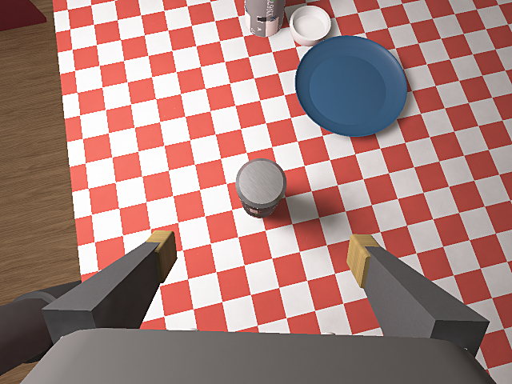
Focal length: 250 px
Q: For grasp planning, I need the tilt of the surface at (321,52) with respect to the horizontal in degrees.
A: 26
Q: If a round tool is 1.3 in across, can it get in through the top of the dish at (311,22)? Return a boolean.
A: True
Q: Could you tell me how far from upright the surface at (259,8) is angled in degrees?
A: 0
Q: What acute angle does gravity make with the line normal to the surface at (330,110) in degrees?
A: 0
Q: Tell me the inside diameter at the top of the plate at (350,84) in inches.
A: 7.0
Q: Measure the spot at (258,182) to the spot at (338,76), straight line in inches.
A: 11.2
